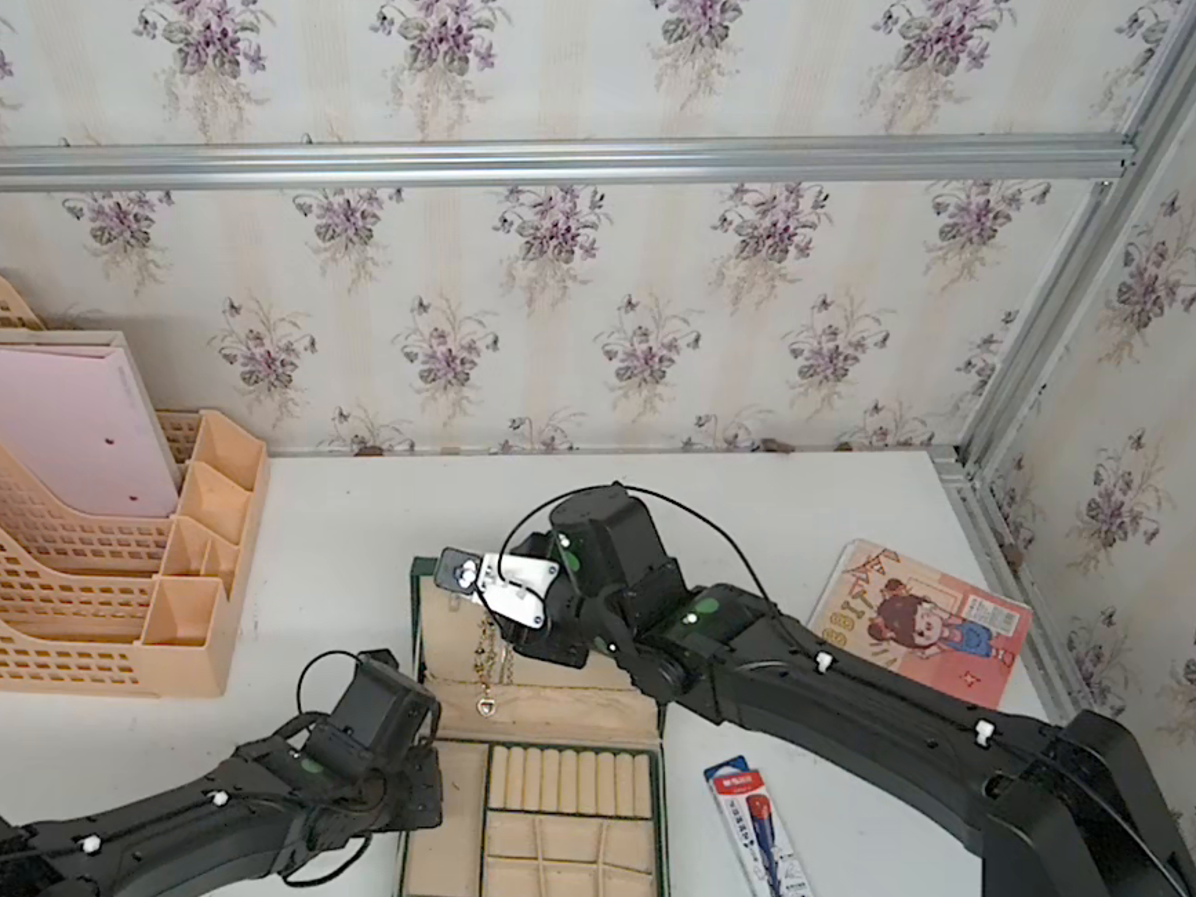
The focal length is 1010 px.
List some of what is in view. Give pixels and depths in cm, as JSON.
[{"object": "pink folder in organizer", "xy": [86, 438], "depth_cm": 97.0}]
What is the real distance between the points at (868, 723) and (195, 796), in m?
0.376
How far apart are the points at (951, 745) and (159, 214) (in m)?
0.890
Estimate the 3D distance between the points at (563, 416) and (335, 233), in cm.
35.4
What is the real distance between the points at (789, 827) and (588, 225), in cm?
63.3
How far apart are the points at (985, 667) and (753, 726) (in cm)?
56.0
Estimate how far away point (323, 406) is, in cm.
121.7
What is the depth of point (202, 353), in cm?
116.9
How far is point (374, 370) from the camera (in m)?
1.192
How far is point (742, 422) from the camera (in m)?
1.255
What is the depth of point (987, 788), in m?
0.482
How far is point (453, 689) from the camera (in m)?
0.923
